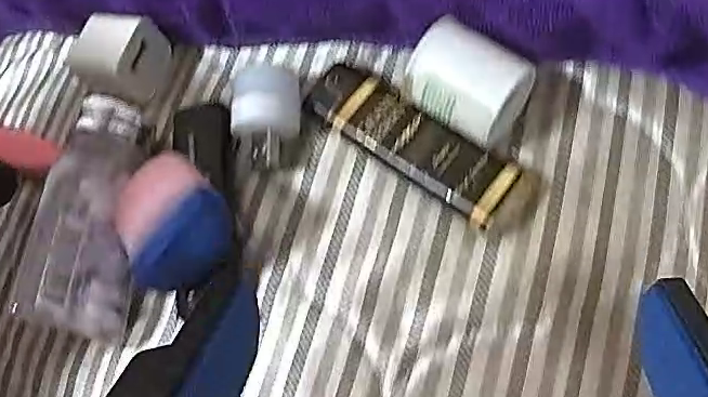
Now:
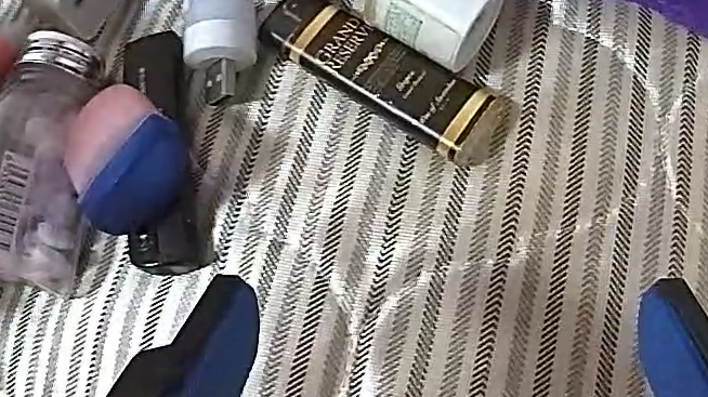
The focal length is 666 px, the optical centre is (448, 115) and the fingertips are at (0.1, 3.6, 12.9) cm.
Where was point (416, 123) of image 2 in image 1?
[449, 197]
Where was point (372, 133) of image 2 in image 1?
[408, 205]
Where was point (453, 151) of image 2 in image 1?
[484, 224]
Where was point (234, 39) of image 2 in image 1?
[278, 111]
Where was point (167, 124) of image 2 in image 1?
[214, 195]
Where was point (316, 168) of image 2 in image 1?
[355, 236]
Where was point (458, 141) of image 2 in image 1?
[489, 214]
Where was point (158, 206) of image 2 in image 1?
[205, 268]
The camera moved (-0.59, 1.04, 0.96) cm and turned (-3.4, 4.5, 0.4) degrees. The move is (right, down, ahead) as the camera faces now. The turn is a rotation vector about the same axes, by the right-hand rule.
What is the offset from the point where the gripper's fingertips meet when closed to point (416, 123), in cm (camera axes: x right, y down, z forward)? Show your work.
In image 1: (449, 197)
Lens distortion: small
Corrected for the turn = (449, 197) rotated by (3.4, -4.5, -0.4) degrees = (397, 157)
Shift in y = 157 - 123 = 34 px
Pixels from centre = 157 - 115 = 42 px
Depth = (focal length · move down - pixels from centre · move ahead) / shift = (666 · 1.04 - 42 · 0.96) / 34 = (692.64 - 40.32) / 34 = 652.32 / 34 = 19.2 cm
Right of the camera = (x - centre x) · depth / focal length = (416 - 448) · 19.2 / 666 = -0.9 cm
Down from the camera = (y - centre y) · depth / focal length = (123 - 115) · 19.2 / 666 = 0.2 cm
From the fingertips = (right, down, depth) - fingertips = (-0.9, 0.2, 19.2) - (0.1, 3.6, 12.9) = (-1.0, -3.4, 6.3) cm
Would closing now pinch that exact spot? no
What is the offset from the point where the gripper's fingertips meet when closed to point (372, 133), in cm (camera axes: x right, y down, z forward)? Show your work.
In image 1: (408, 205)
Lens distortion: small
Corrected for the turn = (408, 205) rotated by (3.4, -4.5, -0.4) degrees = (356, 166)
Shift in y = 166 - 133 = 33 px
Pixels from centre = 166 - 115 = 51 px
Depth = (focal length · move down - pixels from centre · move ahead) / shift = (666 · 1.04 - 51 · 0.96) / 33 = (692.64 - 48.96) / 33 = 643.68 / 33 = 19.5 cm
Right of the camera = (x - centre x) · depth / focal length = (372 - 448) · 19.5 / 666 = -2.2 cm
Down from the camera = (y - centre y) · depth / focal length = (133 - 115) · 19.5 / 666 = 0.5 cm
From the fingertips = (right, down, depth) - fingertips = (-2.2, 0.5, 19.5) - (0.1, 3.6, 12.9) = (-2.3, -3.1, 6.6) cm
Would closing now pinch that exact spot? no
